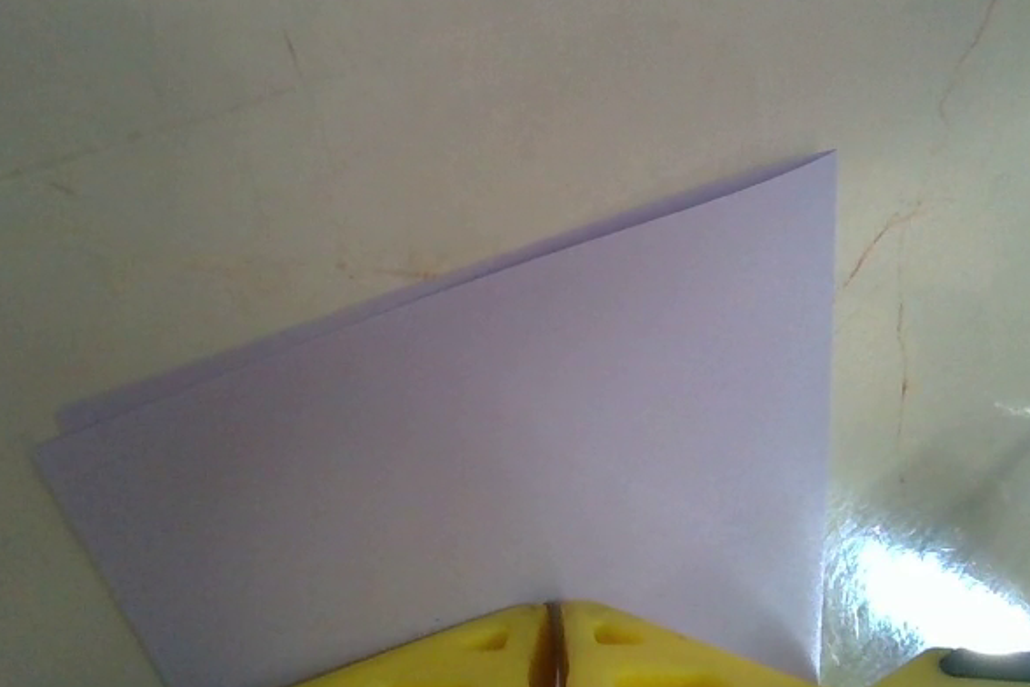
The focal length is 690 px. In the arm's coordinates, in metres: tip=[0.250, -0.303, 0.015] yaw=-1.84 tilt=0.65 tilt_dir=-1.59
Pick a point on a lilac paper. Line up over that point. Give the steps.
Lilac paper: at (496, 433)
Going straight down, the gripper lands at: (543, 635)
Gap right in the picture ≈ -0.007 m
Gap up in the picture ≈ 0.031 m
Picture right, in the arm's axes = (cos(yaw), sin(yaw)) = (cos(-1.84), sin(-1.84)) = (-0.266, -0.964)
Picture up, in the arm's axes = (-sin(yaw), cos(yaw)) = (0.964, -0.266)
Move = gap right · picture right + gap up · picture up = -0.007 · (-0.266, -0.964) + 0.031 · (0.964, -0.266) = (0.032, -0.001) m
Target = tip + move = (0.250, -0.303) + (0.032, -0.001) = (0.282, -0.304) m
Distance to move = √(0.032² + (-0.001)²) = 0.032 m
Lined up before the move (within 0.02 m)? 0.032 ≥ 0.02, so no
